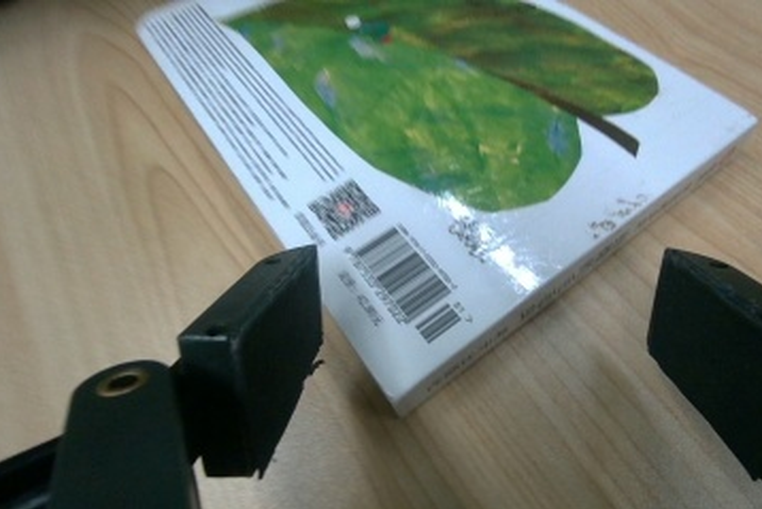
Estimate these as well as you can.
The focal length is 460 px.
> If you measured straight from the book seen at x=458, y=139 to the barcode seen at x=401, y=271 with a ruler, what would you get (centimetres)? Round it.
4 centimetres.
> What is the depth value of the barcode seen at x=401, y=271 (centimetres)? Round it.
11 centimetres.
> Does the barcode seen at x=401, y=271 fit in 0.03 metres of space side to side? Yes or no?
Yes.
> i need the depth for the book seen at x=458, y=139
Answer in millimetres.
132 millimetres.
